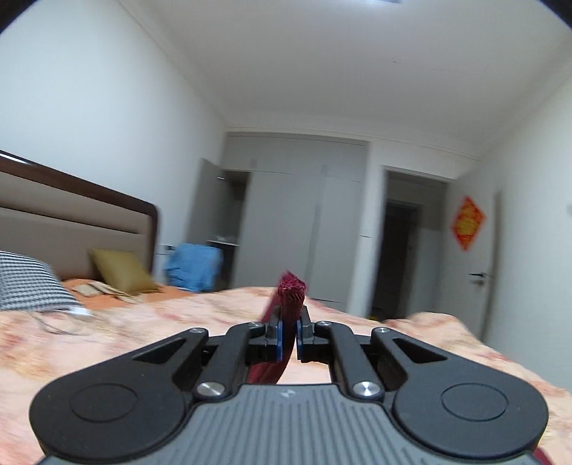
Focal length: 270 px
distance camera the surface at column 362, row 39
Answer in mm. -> 1605 mm.
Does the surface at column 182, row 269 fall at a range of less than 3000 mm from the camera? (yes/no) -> Yes.
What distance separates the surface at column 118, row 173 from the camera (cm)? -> 170.0 cm.
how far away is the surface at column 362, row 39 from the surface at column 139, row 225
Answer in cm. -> 229.3 cm.
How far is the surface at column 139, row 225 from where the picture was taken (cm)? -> 176.0 cm.
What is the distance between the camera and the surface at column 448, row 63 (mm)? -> 1514 mm.
